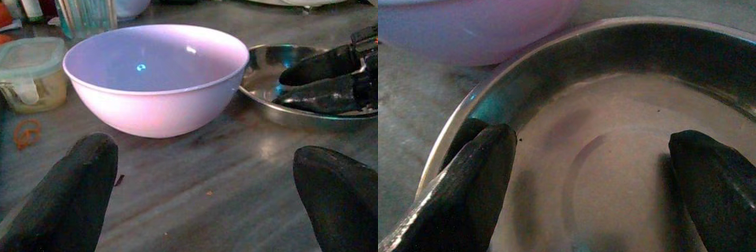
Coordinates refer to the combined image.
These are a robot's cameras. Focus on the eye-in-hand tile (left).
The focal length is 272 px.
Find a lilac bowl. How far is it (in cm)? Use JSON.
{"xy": [153, 74], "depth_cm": 27.0}
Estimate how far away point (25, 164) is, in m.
0.207
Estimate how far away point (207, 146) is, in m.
0.220
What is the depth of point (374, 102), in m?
0.197
